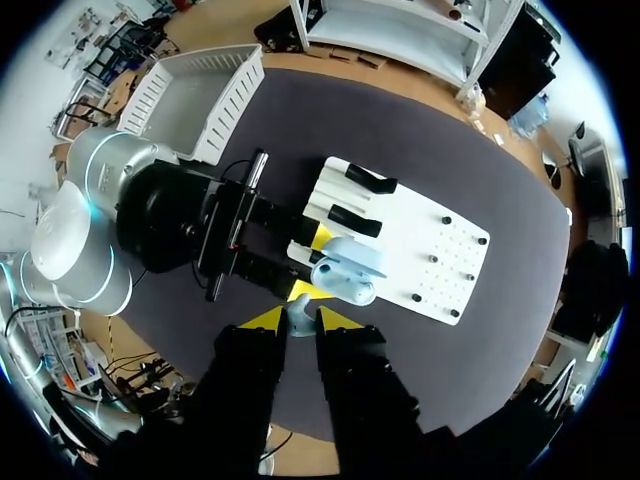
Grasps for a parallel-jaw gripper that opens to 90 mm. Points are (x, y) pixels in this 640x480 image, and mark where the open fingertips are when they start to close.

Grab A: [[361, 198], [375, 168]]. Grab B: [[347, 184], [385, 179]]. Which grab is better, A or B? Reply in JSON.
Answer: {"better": "A", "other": "finger_hits_object"}

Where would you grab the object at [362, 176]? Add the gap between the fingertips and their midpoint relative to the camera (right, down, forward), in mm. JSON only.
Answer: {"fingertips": [[363, 196], [374, 169]], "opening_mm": 42, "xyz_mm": [85, -70, 278]}

